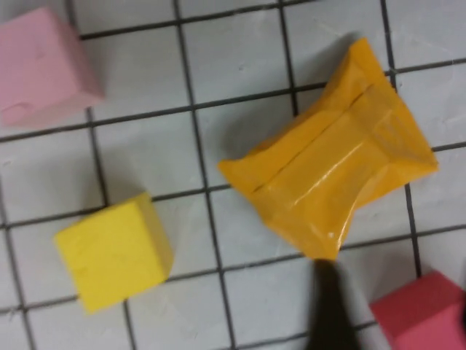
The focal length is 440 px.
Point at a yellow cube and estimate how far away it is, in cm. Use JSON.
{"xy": [113, 251], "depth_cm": 17.8}
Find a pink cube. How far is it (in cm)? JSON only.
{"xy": [44, 65], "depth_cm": 17.2}
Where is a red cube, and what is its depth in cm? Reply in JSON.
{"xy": [426, 314], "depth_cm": 19.1}
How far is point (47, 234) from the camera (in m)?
0.212
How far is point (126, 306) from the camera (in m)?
0.216
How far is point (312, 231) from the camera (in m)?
0.189
